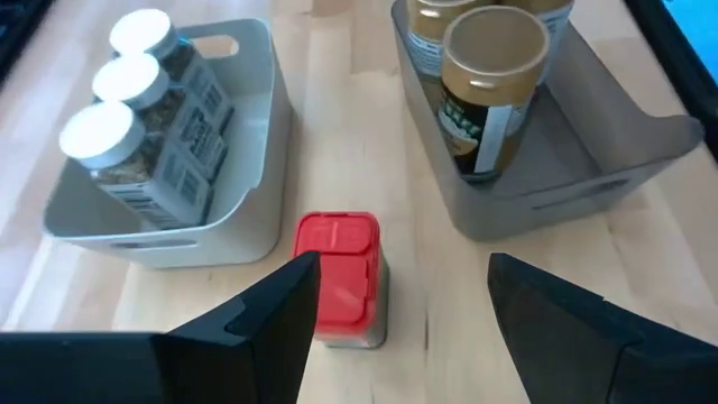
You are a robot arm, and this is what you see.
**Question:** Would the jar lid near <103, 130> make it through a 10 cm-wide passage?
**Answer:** Yes.

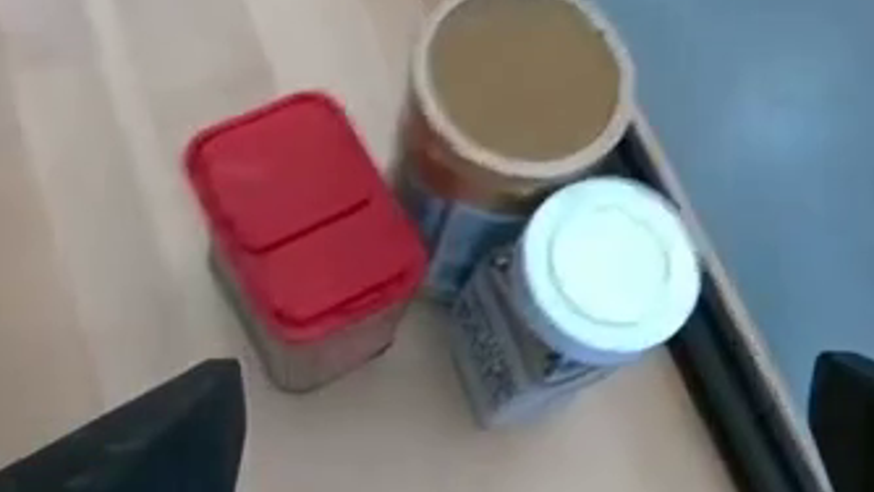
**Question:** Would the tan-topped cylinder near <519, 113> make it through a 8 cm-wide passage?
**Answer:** Yes.

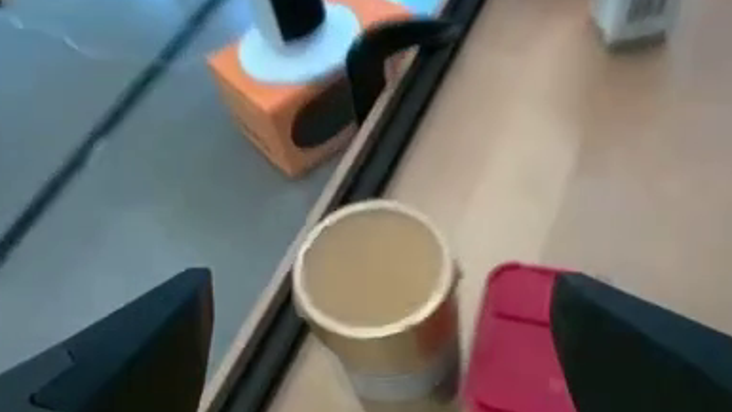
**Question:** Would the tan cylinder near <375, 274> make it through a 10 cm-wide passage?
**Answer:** Yes.

